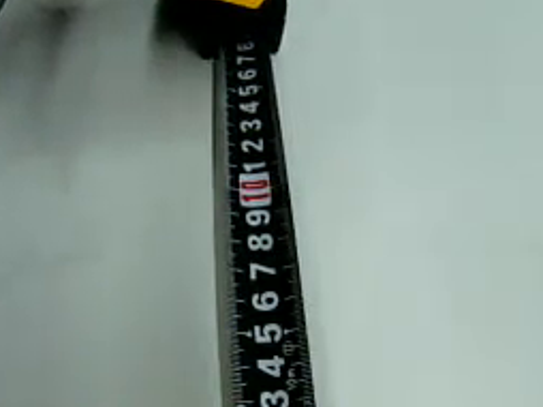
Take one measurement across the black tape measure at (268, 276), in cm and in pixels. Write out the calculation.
Actual size ≈ 2.0 cm
Endpoints: (229, 280), (297, 274)
Size in pixels = sqrt((297 - 229)^2 + (280 - 274)^2) = 68 px
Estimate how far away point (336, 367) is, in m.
0.140
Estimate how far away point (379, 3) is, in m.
0.216
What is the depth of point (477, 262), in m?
0.155
